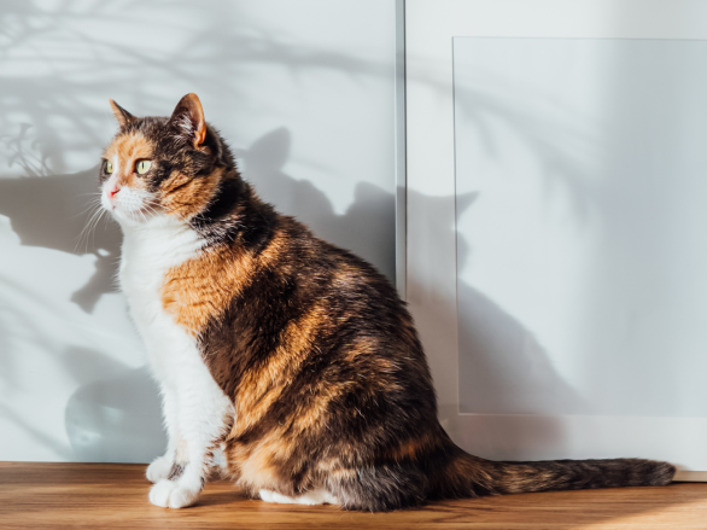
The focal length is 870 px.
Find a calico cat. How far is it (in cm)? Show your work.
Pixel: (284, 345)
Edge pixels: (100, 176), (477, 495)
Size in the image = sqrt((477 - 100)^2 + (495 - 176)^2) = 494 px
Real size ≈ 39.3 cm
Depth = focal length * real size / size in the image = 870 * 39.3 / 494 = 69.2 cm
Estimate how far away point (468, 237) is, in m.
0.807
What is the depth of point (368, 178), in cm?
82.9
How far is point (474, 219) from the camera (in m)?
0.808
